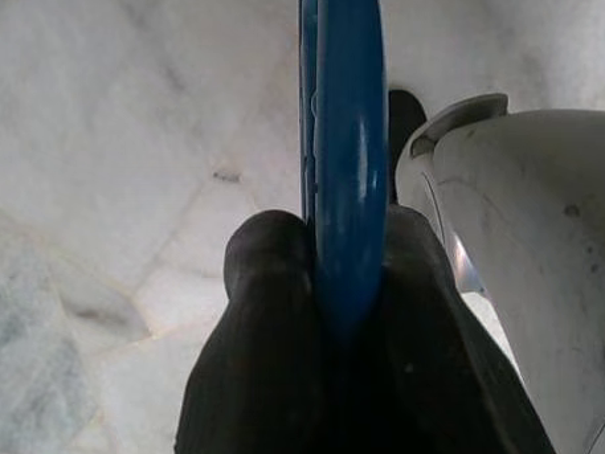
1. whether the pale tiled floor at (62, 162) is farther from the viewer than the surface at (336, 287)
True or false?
true
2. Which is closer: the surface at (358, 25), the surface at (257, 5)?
the surface at (358, 25)
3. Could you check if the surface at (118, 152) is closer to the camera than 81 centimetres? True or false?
true
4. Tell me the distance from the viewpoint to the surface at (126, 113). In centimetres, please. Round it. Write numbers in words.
sixty-two centimetres
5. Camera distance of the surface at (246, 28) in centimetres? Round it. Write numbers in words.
fifty-nine centimetres
